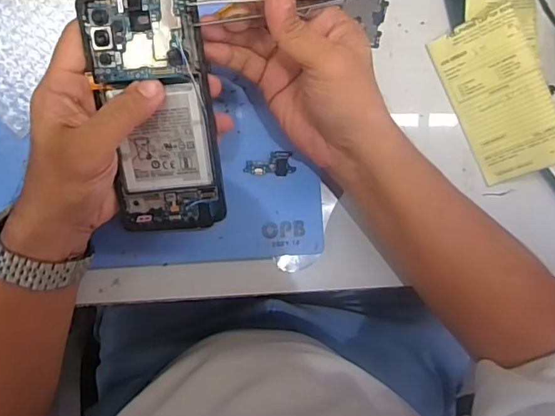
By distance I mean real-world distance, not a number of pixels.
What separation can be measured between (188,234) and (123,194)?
76 millimetres

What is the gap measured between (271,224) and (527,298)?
20.4cm

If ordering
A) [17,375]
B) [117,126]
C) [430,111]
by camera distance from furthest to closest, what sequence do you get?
[430,111] > [17,375] > [117,126]

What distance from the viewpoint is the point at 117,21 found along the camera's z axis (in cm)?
27.4

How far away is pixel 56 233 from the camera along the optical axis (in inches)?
11.84

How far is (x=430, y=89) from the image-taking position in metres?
0.427

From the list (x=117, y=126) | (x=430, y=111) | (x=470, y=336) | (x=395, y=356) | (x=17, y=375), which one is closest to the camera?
(x=117, y=126)

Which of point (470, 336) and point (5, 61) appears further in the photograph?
point (470, 336)

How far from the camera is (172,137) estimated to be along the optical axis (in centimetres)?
30.7

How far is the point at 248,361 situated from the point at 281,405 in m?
0.070

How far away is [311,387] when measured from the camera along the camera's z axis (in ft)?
1.368

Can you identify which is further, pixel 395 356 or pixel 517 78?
pixel 395 356

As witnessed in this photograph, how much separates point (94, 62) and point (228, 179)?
0.474 ft

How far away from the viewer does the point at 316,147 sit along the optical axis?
12.96 inches

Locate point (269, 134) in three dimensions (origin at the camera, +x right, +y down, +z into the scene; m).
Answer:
(-0.007, -0.064, 0.397)

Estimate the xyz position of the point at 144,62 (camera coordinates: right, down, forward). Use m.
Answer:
(-0.082, -0.090, 0.279)

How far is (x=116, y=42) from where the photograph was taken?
0.915 feet

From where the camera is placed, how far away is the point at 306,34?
0.280m

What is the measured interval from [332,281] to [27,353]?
0.795 ft

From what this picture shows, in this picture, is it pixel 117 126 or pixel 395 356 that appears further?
pixel 395 356

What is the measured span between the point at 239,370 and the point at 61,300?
0.166 meters

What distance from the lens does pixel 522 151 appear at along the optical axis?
1.368 ft

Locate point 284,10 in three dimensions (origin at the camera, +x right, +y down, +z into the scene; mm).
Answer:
(4, -125, 282)
